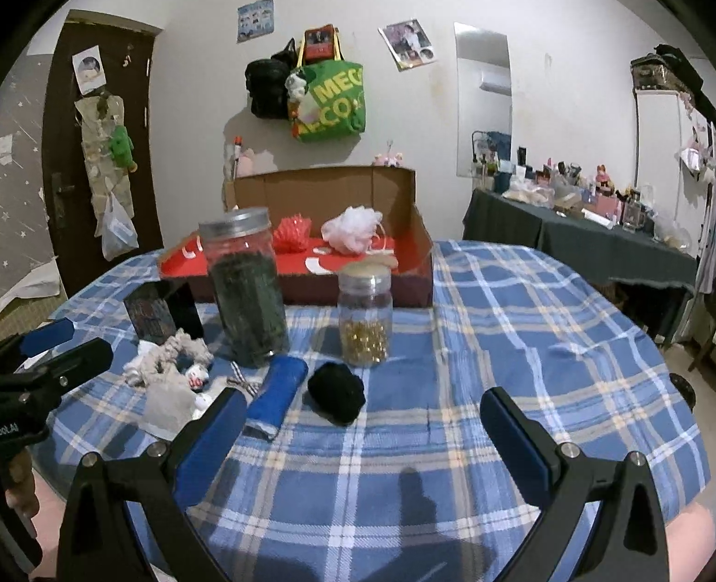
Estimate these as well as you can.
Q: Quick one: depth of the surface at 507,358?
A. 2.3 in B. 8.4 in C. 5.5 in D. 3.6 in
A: B
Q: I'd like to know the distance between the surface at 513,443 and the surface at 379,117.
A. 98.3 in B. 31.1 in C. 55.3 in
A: C
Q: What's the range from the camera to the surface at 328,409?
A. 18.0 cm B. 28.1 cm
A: A
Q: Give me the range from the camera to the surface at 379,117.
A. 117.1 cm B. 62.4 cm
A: A
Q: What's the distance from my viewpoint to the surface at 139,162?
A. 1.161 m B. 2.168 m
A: A
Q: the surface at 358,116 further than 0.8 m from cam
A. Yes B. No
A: A
